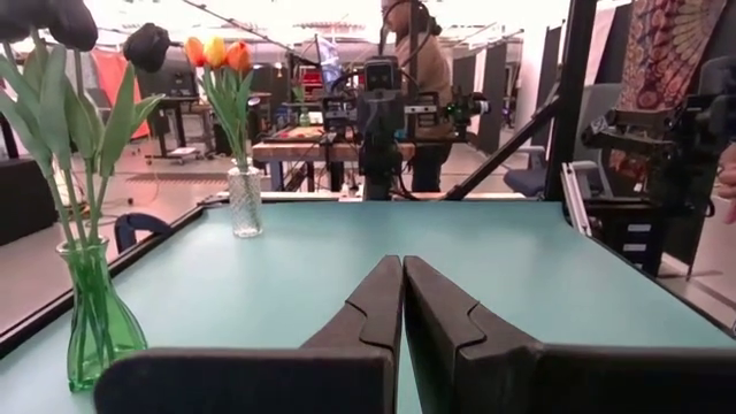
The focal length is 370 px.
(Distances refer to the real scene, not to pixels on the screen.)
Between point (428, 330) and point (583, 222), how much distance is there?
2.311ft

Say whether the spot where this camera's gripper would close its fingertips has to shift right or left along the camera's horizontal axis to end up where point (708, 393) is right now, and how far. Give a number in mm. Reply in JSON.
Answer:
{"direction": "right", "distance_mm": 23}

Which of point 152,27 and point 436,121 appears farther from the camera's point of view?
point 436,121

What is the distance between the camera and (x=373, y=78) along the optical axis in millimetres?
590

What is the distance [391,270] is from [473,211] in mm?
685

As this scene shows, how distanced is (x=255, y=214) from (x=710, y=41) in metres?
3.080

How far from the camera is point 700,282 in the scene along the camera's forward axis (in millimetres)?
2271

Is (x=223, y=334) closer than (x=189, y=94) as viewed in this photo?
Yes

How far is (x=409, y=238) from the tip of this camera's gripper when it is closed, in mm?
517

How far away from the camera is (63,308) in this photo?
424mm

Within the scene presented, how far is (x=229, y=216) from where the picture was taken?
0.742m

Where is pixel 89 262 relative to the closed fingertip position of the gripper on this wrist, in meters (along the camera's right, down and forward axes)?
(-0.241, 0.024, 0.193)

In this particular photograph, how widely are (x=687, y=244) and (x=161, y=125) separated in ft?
21.336

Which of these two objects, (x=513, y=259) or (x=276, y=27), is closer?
(x=513, y=259)

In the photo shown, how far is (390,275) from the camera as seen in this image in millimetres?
89

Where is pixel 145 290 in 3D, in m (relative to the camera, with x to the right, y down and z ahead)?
(-0.290, 0.104, 0.477)

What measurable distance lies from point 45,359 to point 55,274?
263.7 centimetres

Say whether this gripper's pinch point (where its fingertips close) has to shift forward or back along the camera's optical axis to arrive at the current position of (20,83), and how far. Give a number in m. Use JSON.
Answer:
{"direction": "forward", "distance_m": 0.164}

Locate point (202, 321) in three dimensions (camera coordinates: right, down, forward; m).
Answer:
(-0.187, 0.125, 0.414)

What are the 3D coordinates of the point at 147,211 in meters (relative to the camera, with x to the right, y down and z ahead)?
(-2.126, 0.009, 3.535)

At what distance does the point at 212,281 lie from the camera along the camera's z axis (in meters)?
0.501

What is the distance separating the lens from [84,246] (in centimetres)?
30.3

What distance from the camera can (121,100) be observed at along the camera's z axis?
1.072ft

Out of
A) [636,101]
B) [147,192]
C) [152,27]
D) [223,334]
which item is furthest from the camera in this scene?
[147,192]

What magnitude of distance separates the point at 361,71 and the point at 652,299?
0.508 metres

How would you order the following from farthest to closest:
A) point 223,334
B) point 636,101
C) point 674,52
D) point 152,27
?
point 636,101
point 674,52
point 223,334
point 152,27

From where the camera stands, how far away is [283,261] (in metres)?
0.555
